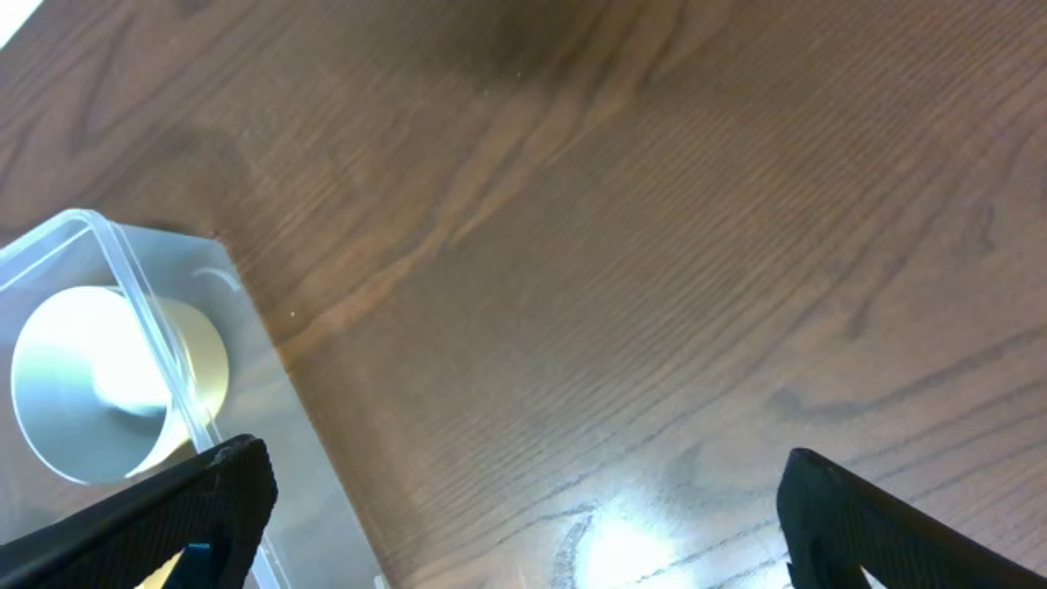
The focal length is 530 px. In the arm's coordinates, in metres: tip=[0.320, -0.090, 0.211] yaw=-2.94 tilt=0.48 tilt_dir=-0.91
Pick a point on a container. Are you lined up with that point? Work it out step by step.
Container: pixel (82, 251)
Spot straight below the gripper: (604, 350)
Gap right in the picture: about -0.293 m
Gap up in the picture: about 0.056 m
Picture right, in the arm's axes = (cos(yaw), sin(yaw)) = (cos(-2.94), sin(-2.94)) = (-0.980, -0.200)
Picture up, in the arm's axes = (-sin(yaw), cos(yaw)) = (0.200, -0.980)
Move = gap right * picture right + gap up * picture up = -0.293 * (-0.980, -0.200) + 0.056 * (0.200, -0.980) = (0.298, 0.004) m
Target = tip + move = (0.320, -0.090) + (0.298, 0.004) = (0.618, -0.086) m
Length of the move = sqrt(0.298^2 + 0.004^2) = 0.298 m
Lined up (within 0.02 m)? 0.298 >= 0.02, so no
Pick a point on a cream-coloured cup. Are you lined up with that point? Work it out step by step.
Cream-coloured cup: pixel (95, 411)
Spot straight below the gripper: (604, 350)
Gap right in the picture: about -0.338 m
Gap up in the picture: about -0.049 m
Picture right, in the arm's axes = (cos(yaw), sin(yaw)) = (cos(-2.94), sin(-2.94)) = (-0.980, -0.200)
Picture up, in the arm's axes = (-sin(yaw), cos(yaw)) = (0.200, -0.980)
Move = gap right * picture right + gap up * picture up = -0.338 * (-0.980, -0.200) + (-0.049) * (0.200, -0.980) = (0.321, 0.116) m
Target = tip + move = (0.320, -0.090) + (0.321, 0.116) = (0.641, 0.026) m
Length of the move = sqrt(0.321^2 + 0.116^2) = 0.341 m
Lined up (within 0.02 m)? 0.341 >= 0.02, so no
